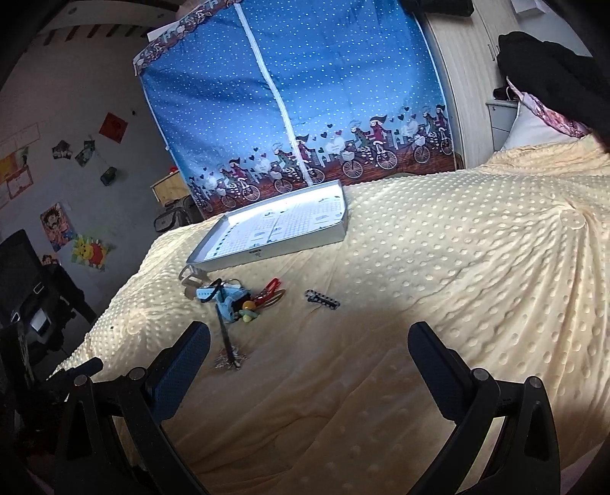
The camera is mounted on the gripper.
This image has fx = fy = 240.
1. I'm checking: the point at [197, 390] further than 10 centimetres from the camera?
Yes.
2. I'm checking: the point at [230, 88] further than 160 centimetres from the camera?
No.
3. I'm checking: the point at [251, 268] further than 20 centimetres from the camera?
Yes.
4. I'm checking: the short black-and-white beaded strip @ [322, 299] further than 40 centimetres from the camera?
No.
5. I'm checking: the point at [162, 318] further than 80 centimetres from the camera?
No.
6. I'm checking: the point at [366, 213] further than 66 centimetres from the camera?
No.
